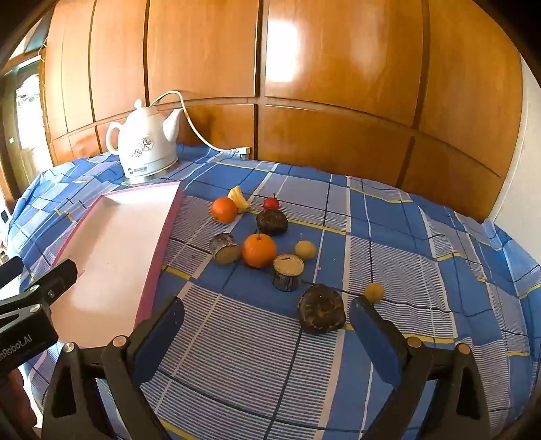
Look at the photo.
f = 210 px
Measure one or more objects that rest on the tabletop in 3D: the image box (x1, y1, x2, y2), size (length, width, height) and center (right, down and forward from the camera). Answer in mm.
- dark brown round object: [298, 284, 346, 333]; [43, 43, 27]; [48, 89, 184] mm
- small metal can: [273, 254, 304, 292]; [34, 33, 23]; [19, 58, 224] mm
- small metal can: [209, 233, 241, 265]; [32, 26, 30]; [-55, 36, 241] mm
- orange fruit: [242, 234, 277, 268]; [39, 28, 31]; [-14, 39, 240] mm

